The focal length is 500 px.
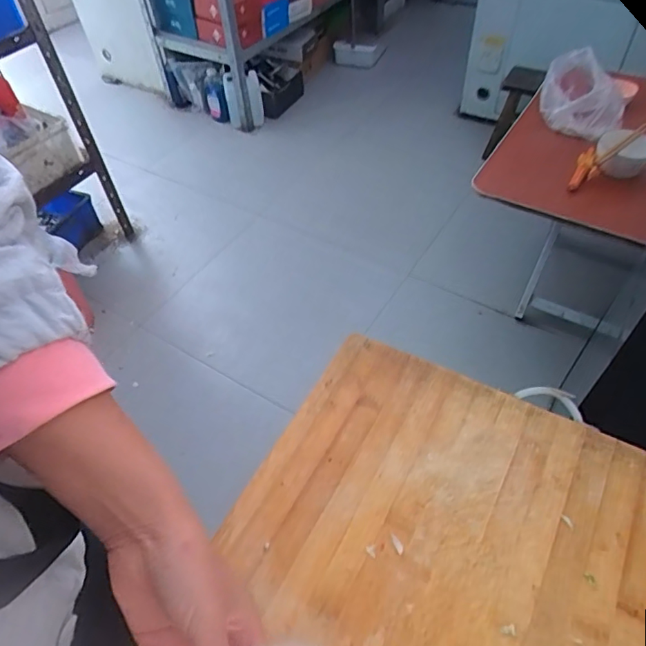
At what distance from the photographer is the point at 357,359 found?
0.460 m

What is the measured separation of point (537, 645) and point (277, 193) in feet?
5.529

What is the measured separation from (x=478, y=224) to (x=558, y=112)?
378 millimetres

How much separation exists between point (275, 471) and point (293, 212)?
1.479m

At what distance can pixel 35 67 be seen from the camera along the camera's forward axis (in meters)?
1.287

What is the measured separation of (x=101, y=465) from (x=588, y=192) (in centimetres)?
114.7

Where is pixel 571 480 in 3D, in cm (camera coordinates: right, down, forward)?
(18.8, 11.9, 37.6)

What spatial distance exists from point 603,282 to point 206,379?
4.376ft

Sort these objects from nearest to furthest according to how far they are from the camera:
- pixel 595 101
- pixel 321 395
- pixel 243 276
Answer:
pixel 321 395, pixel 595 101, pixel 243 276

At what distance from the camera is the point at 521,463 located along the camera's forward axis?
38.6 centimetres

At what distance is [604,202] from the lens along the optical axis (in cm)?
111.5

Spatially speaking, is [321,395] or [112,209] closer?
[321,395]

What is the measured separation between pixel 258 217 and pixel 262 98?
2.173 ft

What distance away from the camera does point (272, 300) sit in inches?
59.28

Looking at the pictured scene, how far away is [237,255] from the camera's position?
5.393 ft

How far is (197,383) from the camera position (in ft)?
4.536

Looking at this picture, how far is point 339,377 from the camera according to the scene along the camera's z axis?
451 mm

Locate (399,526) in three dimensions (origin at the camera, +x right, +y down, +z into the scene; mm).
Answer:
(56, 149, 365)

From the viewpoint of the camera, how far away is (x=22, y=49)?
1.239 m

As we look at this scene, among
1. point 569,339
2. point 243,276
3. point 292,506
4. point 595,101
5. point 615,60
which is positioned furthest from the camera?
point 615,60

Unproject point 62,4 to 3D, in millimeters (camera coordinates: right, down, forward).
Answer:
(-1188, -1452, 2272)

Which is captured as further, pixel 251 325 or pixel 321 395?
pixel 251 325

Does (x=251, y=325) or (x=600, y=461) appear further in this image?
(x=251, y=325)
